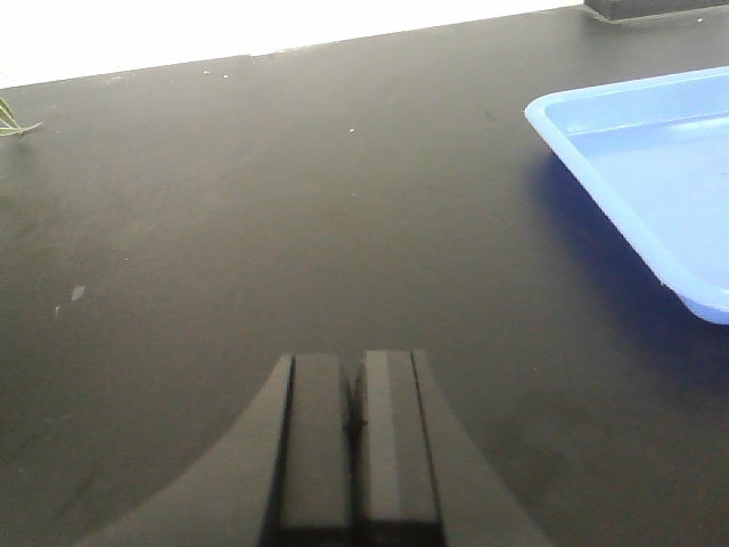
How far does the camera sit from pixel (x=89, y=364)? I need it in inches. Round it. Looks like 12 in.
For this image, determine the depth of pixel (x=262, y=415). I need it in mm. Close to 90 mm.
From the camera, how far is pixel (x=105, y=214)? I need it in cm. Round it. I'd say 46 cm.
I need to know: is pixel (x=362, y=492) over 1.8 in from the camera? Yep
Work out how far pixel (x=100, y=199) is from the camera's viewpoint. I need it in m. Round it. 0.48 m or so.
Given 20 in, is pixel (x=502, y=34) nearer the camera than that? Nope
